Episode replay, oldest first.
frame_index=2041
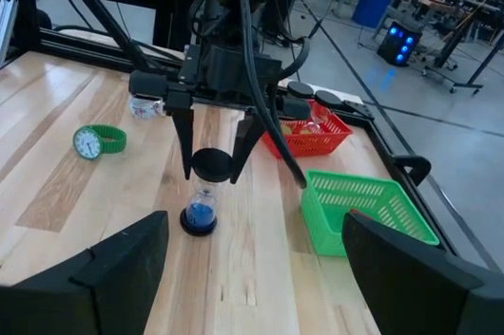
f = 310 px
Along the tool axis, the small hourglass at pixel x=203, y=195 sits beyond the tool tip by 22.9 centimeters.
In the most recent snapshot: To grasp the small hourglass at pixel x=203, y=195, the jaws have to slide left.
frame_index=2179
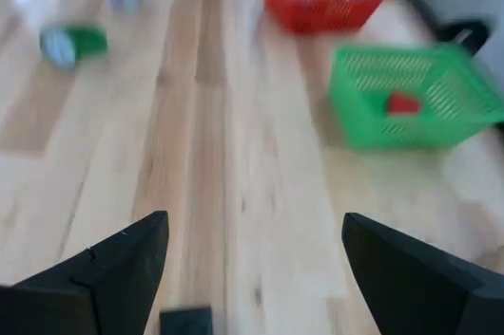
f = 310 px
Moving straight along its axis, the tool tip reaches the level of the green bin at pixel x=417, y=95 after 29.7 centimeters.
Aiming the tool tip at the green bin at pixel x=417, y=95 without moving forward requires 22.6 centimeters to the right and 1.1 centimeters up.
